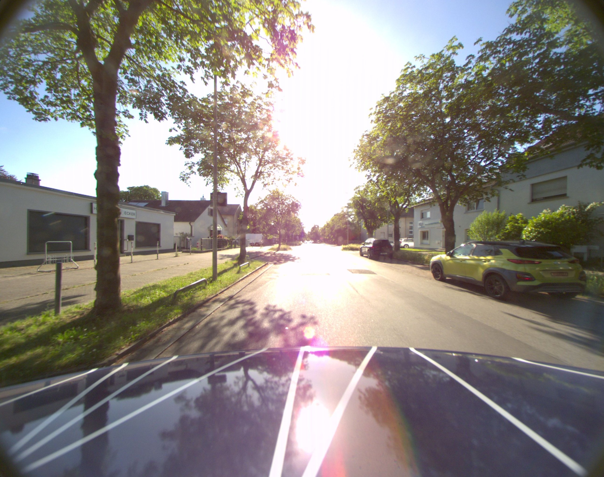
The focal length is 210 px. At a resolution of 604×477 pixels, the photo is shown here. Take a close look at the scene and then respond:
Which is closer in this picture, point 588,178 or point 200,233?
point 588,178

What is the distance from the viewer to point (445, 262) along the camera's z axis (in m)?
7.94

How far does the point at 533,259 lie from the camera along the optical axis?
207 inches

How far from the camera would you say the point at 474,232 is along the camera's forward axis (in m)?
17.2

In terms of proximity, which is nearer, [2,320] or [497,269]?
[2,320]

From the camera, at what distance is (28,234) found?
9.11m

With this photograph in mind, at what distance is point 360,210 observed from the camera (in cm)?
2618

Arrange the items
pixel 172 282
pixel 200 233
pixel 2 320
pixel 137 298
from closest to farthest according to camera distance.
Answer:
pixel 2 320
pixel 137 298
pixel 172 282
pixel 200 233

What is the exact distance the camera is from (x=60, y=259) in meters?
10.3

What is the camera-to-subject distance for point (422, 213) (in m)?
28.7

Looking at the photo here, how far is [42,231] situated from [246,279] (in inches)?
389

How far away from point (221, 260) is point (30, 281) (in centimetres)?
830

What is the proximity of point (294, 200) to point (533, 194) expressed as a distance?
22211 millimetres

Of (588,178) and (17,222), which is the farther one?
(588,178)

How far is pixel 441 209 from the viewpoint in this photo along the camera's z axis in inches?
441

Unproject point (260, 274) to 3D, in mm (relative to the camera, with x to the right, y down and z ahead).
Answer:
(-2067, 1586, 10170)

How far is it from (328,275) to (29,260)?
1295cm

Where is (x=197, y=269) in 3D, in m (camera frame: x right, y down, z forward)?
(-5.28, 1.42, 10.63)

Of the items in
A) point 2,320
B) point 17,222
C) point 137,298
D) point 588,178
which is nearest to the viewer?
point 2,320

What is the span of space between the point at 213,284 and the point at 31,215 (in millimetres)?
9612

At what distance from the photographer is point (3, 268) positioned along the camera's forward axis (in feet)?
27.5

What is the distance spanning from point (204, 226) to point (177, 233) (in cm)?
307

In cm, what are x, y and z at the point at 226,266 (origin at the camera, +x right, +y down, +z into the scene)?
(-414, 135, 1144)
